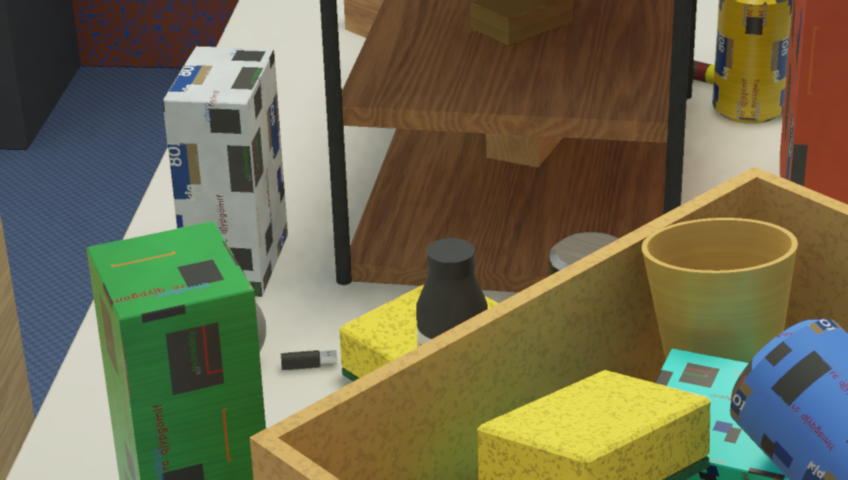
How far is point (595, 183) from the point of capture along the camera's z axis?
141.8 centimetres

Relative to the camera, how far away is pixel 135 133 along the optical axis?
3087 millimetres

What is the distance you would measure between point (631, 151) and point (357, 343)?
0.376m

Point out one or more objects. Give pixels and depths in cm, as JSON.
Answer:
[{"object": "cup", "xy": [720, 298], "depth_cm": 97.6}]

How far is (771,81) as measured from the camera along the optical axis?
151.2 centimetres

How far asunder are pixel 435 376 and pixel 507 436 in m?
0.094

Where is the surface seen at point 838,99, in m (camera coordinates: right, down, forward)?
(0.290, -0.098, 1.240)

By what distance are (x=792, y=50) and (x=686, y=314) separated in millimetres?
440

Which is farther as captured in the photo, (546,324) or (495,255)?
(495,255)

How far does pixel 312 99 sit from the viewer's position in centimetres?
160.0

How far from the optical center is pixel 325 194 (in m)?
1.446

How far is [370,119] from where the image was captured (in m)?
1.256

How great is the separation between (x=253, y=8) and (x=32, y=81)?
1.362 metres

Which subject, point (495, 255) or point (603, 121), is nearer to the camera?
point (603, 121)

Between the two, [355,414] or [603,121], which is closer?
[355,414]

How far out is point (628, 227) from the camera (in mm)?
1357

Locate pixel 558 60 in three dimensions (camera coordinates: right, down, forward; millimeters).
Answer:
(100, -133, 1312)

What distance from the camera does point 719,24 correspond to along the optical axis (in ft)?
4.956
